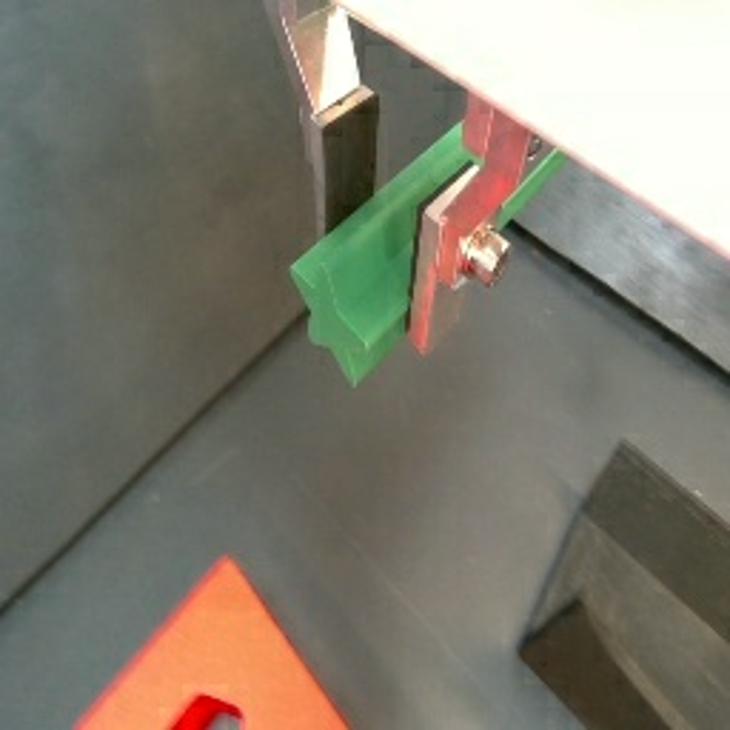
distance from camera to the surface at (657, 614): 241 mm
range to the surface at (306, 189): 321 mm
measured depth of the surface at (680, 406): 314 mm
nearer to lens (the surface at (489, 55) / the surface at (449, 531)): The surface at (489, 55)
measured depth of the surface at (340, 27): 122 mm
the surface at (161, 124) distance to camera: 263 mm
